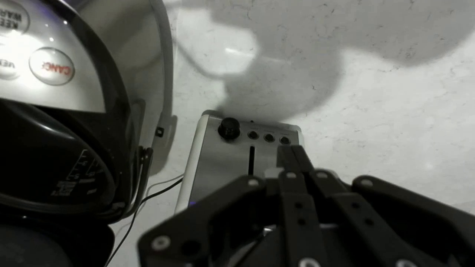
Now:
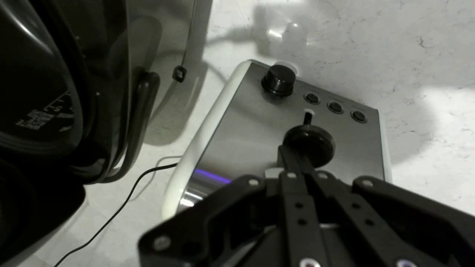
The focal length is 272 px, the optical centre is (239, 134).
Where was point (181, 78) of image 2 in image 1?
[160, 133]
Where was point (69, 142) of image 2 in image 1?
[101, 202]
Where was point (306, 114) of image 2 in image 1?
[251, 147]
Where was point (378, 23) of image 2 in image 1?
[285, 80]
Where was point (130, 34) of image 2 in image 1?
[136, 137]
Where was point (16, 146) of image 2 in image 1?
[58, 211]
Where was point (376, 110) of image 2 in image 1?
[296, 132]
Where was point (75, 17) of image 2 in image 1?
[109, 143]
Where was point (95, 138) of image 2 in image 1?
[118, 195]
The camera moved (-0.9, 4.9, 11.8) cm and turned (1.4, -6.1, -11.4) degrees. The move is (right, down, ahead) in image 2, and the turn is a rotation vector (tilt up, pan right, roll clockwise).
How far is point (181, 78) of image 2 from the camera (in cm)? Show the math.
Match in image 1: (160, 133)
Lens distortion: small
Corrected for the turn = (160, 133) rotated by (-1.4, 6.1, 11.4) degrees = (191, 127)
Disparity in y = 127 - 78 = 49 px
Pixels from centre = 127 - 134 = -7 px
Depth = (focal length * move down - pixels from centre * move ahead) / disparity = (272 * 4.9 - (-7) * 11.8) / 49 = (1332.8 - (-82.6)) / 49 = 1415.4 / 49 = 28.9 cm
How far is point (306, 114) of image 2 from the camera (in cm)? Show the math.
Match in image 1: (251, 147)
Lens distortion: small
Corrected for the turn = (251, 147) rotated by (-1.4, 6.1, 11.4) degrees = (277, 159)
Disparity in y = 159 - 114 = 45 px
Pixels from centre = 159 - 134 = 25 px
Depth = (focal length * move down - pixels from centre * move ahead) / disparity = (272 * 4.9 - 25 * 11.8) / 45 = (1332.8 - 295) / 45 = 1037.8 / 45 = 23.1 cm
